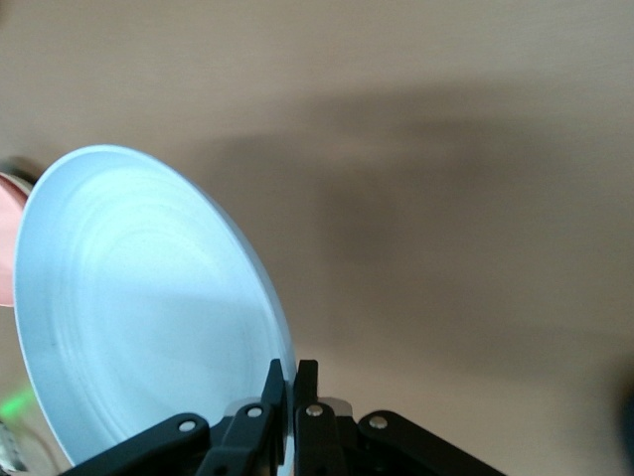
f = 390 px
For the surface at column 49, row 356 versus the surface at column 322, row 249, closer to the camera is the surface at column 49, row 356.
Relative to the camera, the surface at column 193, row 149 sits at a depth of 0.37 metres.
A string stretched from the blue plate at column 138, row 309 to the surface at column 431, row 87 would measure 0.24 metres.
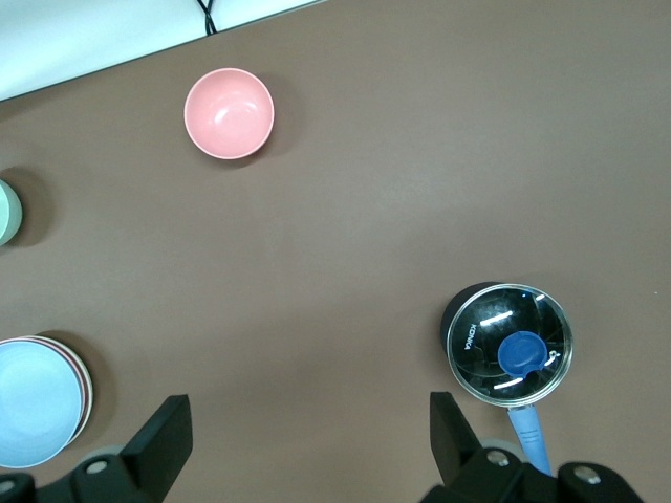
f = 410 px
For the lidded saucepan at column 511, row 344 versus the surface at column 175, row 130, closer to the camera is the lidded saucepan at column 511, row 344.
Relative to the camera, the surface at column 230, row 281 sits at a depth of 0.66 metres.
A string stretched from the surface at column 633, row 445 to the lidded saucepan at column 511, row 344 would measure 0.31 metres.
